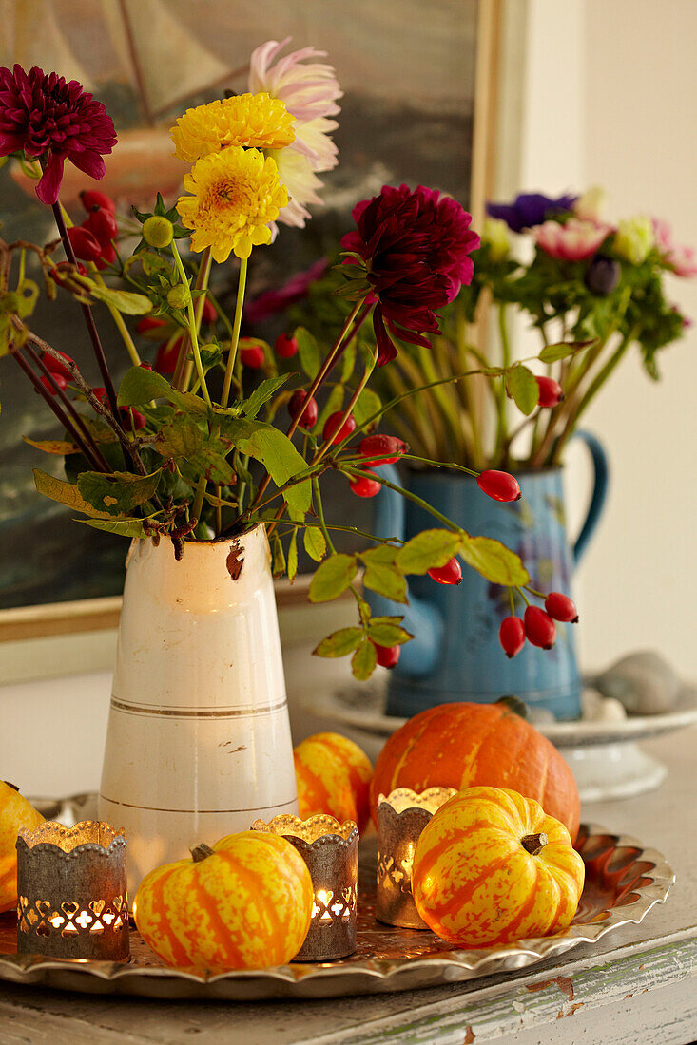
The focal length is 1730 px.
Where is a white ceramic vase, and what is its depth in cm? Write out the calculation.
Pixel: (197, 701)
Edge pixels: (131, 899), (212, 541)
Apparent size = √((212 − 131)² + (899 − 541)²) = 367 px
True size ≈ 20.2 cm
Distance from the camera = focal length × true size ÷ apparent size = 1730 × 20.2 ÷ 367 = 95.2 cm
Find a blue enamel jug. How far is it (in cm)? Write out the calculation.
Pixel: (478, 603)
Edge pixels: (461, 699), (576, 434)
Apparent size = √((576 − 461)² + (699 − 434)²) = 289 px
True size ≈ 21.4 cm
Distance from the camera = focal length × true size ÷ apparent size = 1730 × 21.4 ÷ 289 = 128.1 cm
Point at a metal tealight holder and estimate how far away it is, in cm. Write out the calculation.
Pixel: (325, 881)
Edge pixels: (313, 816), (339, 958)
Apparent size = √((339 − 313)² + (958 − 816)²) = 144 px
True size ≈ 7.6 cm
Distance from the camera = focal length × true size ÷ apparent size = 1730 × 7.6 ÷ 144 = 91.3 cm
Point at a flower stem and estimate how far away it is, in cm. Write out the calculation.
Pixel: (88, 314)
Edge pixels: (56, 201), (117, 415)
Apparent size = √((117 − 56)² + (415 − 201)²) = 223 px
True size ≈ 11.5 cm
Distance from the camera = focal length × true size ÷ apparent size = 1730 × 11.5 ÷ 223 = 89.2 cm
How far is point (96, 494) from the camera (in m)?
0.892
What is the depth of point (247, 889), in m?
0.855
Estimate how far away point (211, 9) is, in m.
1.201
